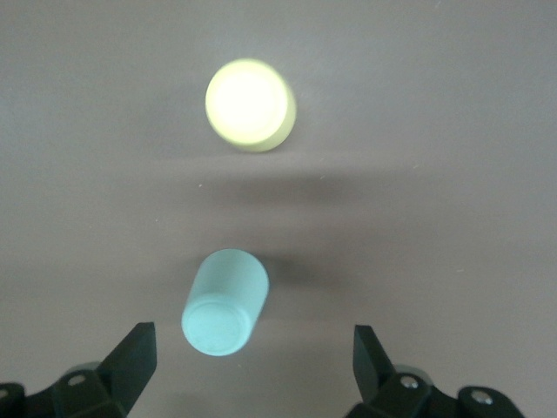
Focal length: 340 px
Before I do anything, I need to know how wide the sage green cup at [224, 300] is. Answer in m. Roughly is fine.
About 0.06 m, judging by the image.
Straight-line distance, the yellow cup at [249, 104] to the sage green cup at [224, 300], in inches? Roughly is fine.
~6 in
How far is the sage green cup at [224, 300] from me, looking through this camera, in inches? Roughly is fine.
Around 10 in.
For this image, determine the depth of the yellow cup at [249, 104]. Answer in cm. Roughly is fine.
That's 23 cm.
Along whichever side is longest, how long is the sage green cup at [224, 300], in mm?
Roughly 102 mm at its longest.
